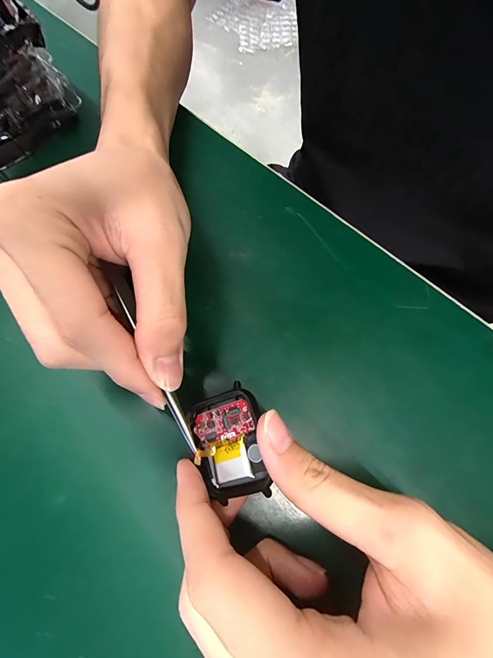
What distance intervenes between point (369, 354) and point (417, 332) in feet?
0.111

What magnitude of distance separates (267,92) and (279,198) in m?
1.499

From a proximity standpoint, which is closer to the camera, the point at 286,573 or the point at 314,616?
the point at 314,616

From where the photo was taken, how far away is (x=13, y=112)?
0.209 m

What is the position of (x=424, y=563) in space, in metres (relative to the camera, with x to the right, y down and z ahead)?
(0.056, 0.074, 0.091)

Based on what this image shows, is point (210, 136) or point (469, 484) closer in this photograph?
point (469, 484)

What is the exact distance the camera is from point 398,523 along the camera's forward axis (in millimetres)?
97

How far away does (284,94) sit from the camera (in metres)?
1.315

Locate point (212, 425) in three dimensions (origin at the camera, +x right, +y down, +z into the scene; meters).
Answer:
(-0.016, 0.046, 0.136)

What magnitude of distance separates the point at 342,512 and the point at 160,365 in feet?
0.299

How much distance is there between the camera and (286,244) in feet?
0.654

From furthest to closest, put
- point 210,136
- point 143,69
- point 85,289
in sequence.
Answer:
point 210,136
point 143,69
point 85,289

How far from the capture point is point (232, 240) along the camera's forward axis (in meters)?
0.198

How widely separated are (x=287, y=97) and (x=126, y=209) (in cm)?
156.3

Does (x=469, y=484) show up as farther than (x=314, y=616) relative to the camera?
Yes

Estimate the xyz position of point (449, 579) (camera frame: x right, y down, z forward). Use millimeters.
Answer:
(62, 77, 88)

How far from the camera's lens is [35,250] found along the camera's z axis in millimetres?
103

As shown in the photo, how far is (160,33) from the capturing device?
0.211m

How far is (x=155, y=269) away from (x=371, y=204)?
12.20 inches

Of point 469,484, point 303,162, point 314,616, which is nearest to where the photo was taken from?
point 314,616

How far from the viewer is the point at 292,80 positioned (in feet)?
4.380

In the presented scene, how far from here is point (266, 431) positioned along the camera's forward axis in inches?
4.55

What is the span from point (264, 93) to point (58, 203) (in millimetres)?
1621
